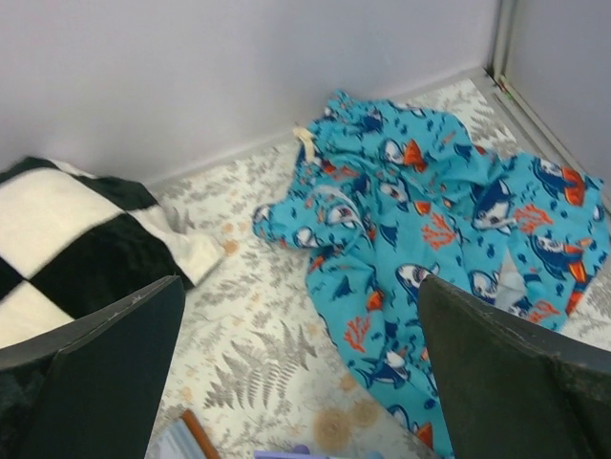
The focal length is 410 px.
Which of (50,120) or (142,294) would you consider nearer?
(142,294)

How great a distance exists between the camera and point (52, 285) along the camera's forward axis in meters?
0.483

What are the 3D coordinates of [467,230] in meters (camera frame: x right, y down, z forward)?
(0.208, 0.002, 0.533)

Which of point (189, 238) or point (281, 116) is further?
point (281, 116)

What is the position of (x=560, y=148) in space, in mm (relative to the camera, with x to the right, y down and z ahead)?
(379, -120, 613)

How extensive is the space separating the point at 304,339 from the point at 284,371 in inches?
1.81

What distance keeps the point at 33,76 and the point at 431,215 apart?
0.574 m

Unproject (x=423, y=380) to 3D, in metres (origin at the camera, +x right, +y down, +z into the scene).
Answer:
(0.122, 0.155, 0.425)

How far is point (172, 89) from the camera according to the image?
637 mm

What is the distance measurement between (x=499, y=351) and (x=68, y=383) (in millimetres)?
87

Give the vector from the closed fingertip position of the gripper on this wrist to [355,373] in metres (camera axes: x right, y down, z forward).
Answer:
(0.061, 0.147, 0.330)

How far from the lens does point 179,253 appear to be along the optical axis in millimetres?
570

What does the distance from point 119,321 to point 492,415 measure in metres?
0.089

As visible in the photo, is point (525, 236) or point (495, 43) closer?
point (525, 236)

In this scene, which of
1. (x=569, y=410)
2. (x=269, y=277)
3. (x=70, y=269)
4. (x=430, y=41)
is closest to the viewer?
(x=569, y=410)

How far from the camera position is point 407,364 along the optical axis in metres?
0.433

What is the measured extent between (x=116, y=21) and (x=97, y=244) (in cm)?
29.4

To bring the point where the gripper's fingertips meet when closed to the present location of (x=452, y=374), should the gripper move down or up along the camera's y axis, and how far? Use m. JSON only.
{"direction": "down", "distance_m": 0.021}

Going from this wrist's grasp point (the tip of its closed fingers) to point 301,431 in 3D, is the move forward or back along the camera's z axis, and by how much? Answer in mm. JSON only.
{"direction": "forward", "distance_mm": 319}

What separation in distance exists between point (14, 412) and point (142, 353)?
50mm

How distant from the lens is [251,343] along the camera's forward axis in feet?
1.770

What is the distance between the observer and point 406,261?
0.518m

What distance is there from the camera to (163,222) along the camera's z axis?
595mm

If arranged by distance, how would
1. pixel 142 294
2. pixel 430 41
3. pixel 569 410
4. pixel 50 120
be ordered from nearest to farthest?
pixel 569 410, pixel 142 294, pixel 50 120, pixel 430 41

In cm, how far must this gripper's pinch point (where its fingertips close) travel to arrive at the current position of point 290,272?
43.6

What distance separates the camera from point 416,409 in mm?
437

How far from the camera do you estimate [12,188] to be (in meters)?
0.554
